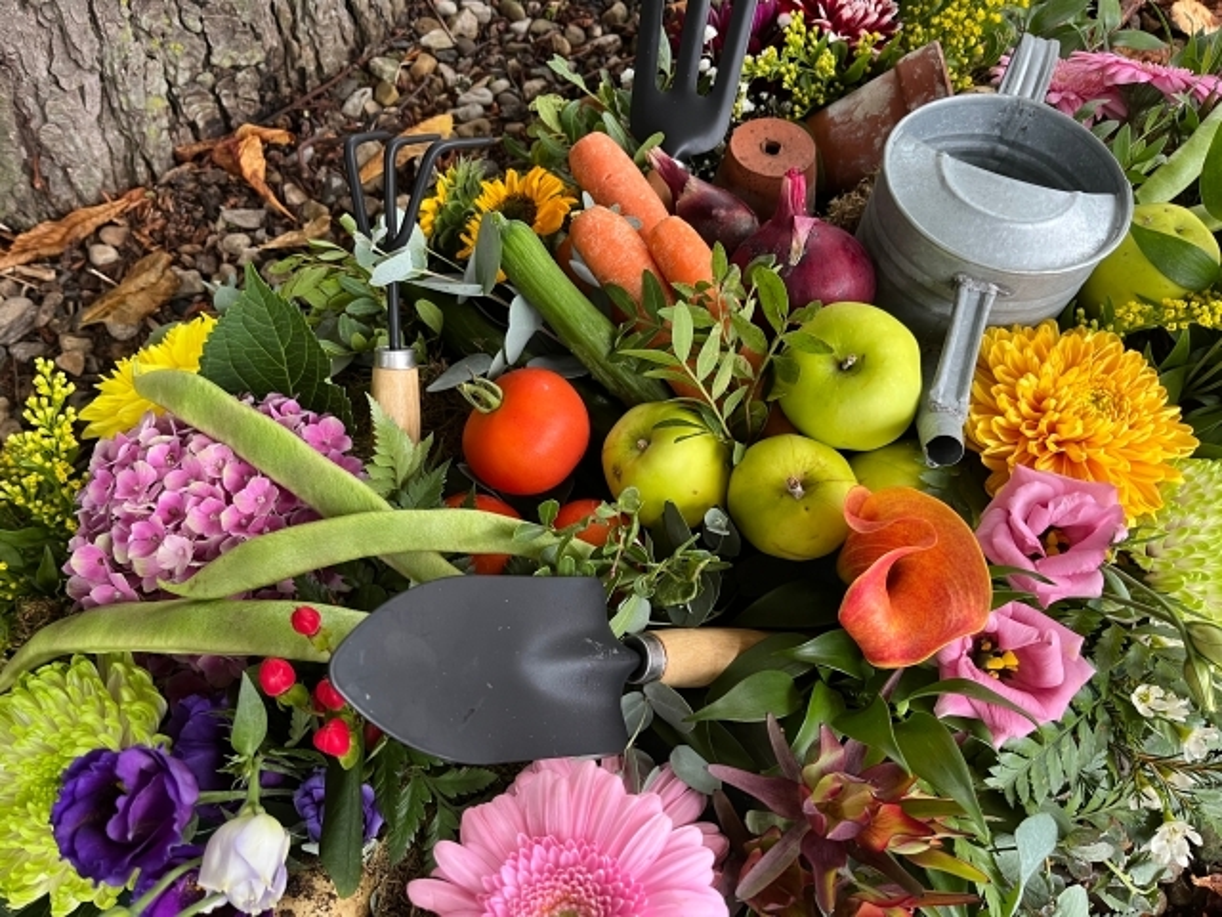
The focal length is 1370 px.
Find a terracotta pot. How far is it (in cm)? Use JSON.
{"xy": [875, 117], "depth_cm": 88.7}
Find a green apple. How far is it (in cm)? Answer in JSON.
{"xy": [856, 379], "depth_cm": 72.7}
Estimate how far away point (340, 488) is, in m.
0.679
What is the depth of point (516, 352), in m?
0.794
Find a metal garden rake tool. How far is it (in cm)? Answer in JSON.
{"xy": [398, 237], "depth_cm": 76.6}
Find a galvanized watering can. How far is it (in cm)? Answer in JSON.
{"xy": [988, 226], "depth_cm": 73.7}
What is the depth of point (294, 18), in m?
0.991
